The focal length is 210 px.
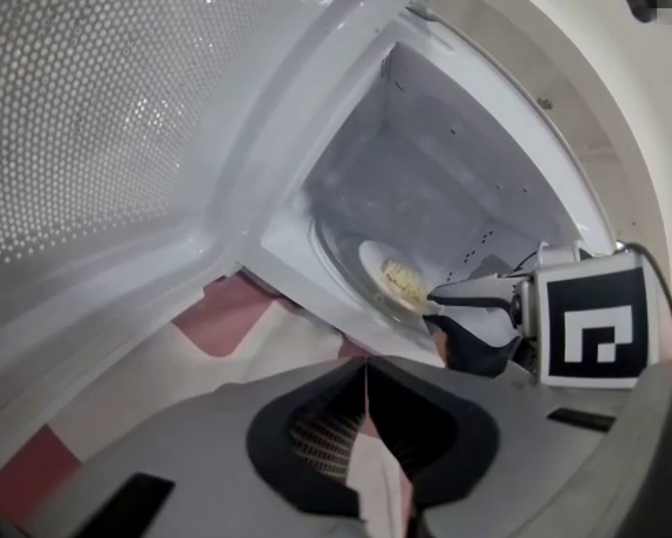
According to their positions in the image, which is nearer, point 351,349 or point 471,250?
point 351,349

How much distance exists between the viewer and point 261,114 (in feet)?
0.259

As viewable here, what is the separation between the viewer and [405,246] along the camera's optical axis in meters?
0.386

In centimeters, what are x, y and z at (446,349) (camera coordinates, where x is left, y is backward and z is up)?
(-8.6, -14.5, -6.5)

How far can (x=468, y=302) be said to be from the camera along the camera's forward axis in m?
0.153

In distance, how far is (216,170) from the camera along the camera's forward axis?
8.5 centimetres

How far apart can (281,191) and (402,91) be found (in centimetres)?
14.3

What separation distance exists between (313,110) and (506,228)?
0.357m

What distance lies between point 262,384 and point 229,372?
2.40 inches

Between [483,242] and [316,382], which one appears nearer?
[316,382]

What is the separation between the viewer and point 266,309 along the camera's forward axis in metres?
0.176

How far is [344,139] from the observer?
0.827 feet

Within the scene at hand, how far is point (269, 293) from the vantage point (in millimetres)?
192

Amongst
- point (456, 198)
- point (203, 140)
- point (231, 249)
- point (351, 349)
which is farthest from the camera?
point (456, 198)

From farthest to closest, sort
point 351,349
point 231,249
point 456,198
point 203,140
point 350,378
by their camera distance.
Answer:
point 456,198 → point 351,349 → point 231,249 → point 350,378 → point 203,140

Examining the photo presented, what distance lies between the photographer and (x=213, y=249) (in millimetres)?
119

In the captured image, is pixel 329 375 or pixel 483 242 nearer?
pixel 329 375

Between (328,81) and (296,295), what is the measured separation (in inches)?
6.05

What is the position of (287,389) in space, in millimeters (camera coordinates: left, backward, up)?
(19, -74, -47)

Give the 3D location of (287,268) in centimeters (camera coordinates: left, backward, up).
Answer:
(3.9, -16.5, 0.0)

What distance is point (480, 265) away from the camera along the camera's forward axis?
1.019 feet

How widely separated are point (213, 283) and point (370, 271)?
14.7cm

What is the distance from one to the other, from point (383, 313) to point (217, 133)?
7.01 inches
